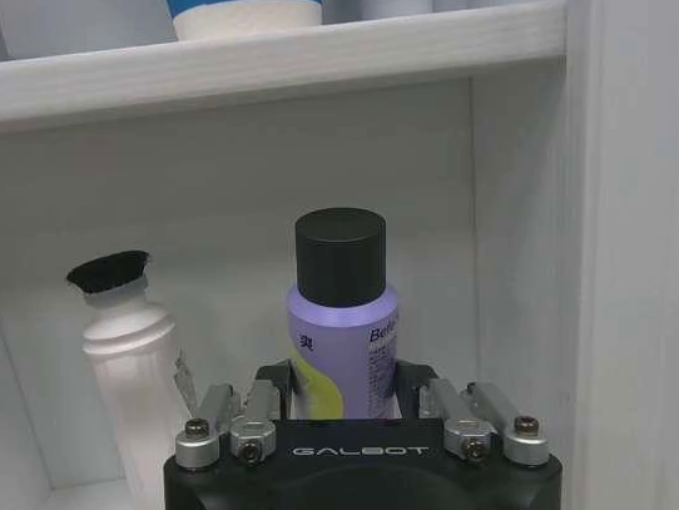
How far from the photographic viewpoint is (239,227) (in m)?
0.258

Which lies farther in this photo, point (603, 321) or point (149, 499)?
point (149, 499)

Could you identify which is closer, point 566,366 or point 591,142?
point 591,142

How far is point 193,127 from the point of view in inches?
9.48

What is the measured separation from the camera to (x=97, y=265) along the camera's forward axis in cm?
20.2

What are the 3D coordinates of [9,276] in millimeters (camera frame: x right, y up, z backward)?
(-173, -11, -248)

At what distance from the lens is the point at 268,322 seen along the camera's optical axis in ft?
0.898

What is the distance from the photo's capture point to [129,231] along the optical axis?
25.1 cm

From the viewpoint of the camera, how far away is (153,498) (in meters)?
0.212

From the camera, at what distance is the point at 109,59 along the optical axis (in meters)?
0.150

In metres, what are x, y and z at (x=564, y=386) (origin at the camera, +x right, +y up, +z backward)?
(0.085, -0.050, -0.189)

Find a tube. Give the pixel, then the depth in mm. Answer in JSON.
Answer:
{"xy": [132, 357], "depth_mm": 197}

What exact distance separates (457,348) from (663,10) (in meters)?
0.194

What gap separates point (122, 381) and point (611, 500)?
0.199m

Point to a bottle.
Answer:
(342, 338)

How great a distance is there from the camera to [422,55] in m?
0.161

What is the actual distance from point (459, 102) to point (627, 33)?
11.3 cm

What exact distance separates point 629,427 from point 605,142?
10.5 cm

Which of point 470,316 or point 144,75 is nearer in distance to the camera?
point 144,75
